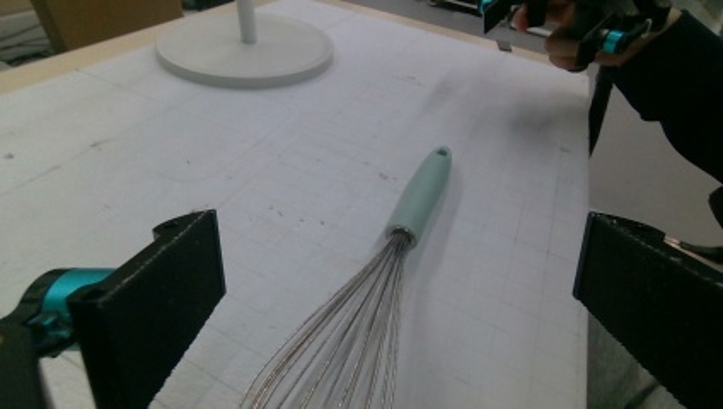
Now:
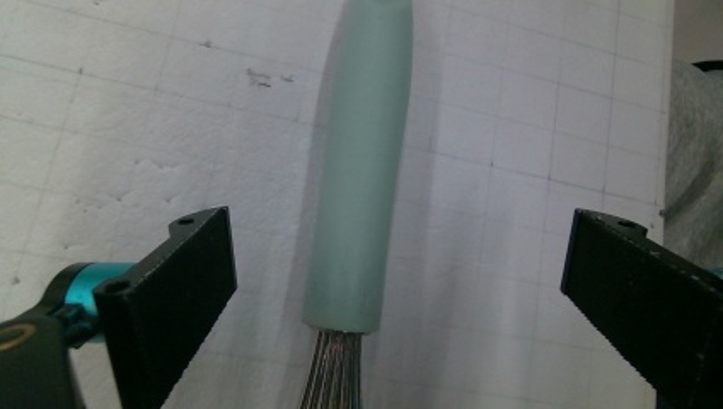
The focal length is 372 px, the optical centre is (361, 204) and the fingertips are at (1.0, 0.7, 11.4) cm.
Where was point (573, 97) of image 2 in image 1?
[530, 218]
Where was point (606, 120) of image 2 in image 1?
[548, 229]
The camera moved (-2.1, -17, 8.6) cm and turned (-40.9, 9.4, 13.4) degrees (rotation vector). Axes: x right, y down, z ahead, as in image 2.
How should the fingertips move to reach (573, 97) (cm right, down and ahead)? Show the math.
Match in image 1: (530, 218)
Lens distortion: small
Corrected for the turn = (530, 218) rotated by (40.9, -9.4, -13.4) degrees = (461, -131)
Parallax in y = -131 - 97 = -228 px
Pixels from centre = -131 - 204 = -335 px
Depth = (focal length × move down - pixels from centre × move ahead) / parallax = (372 × (-17) - (-335) × 8.6) / (-228) = (-6324 - (-2881)) / (-228) = -3443 / (-228) = 15.1 cm
Right of the camera = (x - centre x) × depth / focal length = (573 - 361) × 15.1 / 372 = 8.6 cm
Down from the camera = (y - centre y) × depth / focal length = (97 - 204) × 15.1 / 372 = -4.3 cm
From the fingertips = (right, down, depth) - fingertips = (8.6, -4.3, 15.1) - (1.0, 0.7, 11.4) = (7.6, -5.0, 3.7) cm
Is that point where the fingertips would close? no
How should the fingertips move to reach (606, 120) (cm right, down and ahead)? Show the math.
Match in image 1: (548, 229)
Lens distortion: small
Corrected for the turn = (548, 229) rotated by (40.9, -9.4, -13.4) degrees = (481, -118)
Parallax in y = -118 - 120 = -238 px
Pixels from centre = -118 - 204 = -322 px
Depth = (focal length × move down - pixels from centre × move ahead) / parallax = (372 × (-17) - (-322) × 8.6) / (-238) = (-6324 - (-2769.2)) / (-238) = -3554.8 / (-238) = 14.9 cm
Right of the camera = (x - centre x) × depth / focal length = (606 - 361) × 14.9 / 372 = 9.8 cm
Down from the camera = (y - centre y) × depth / focal length = (120 - 204) × 14.9 / 372 = -3.4 cm
From the fingertips = (right, down, depth) - fingertips = (9.8, -3.4, 14.9) - (1.0, 0.7, 11.4) = (8.8, -4.1, 3.5) cm
Is that point where the fingertips would close? no
